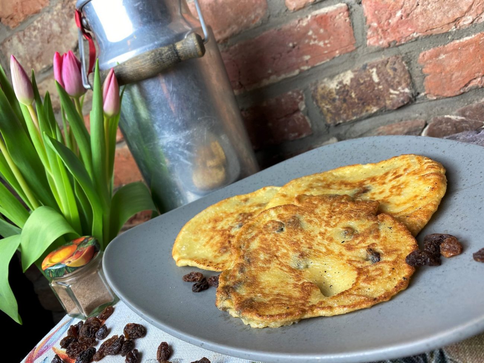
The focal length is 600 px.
The real width of the glass spice jar is roughly 4 cm.
The real-world length of the wooden handle grip comes to approximately 10 cm.
Between the pancake at 314,261 and the wooden handle grip, the lens is nearest to the pancake.
From one end to the other, the pancake at 314,261 is roughly 12 cm.
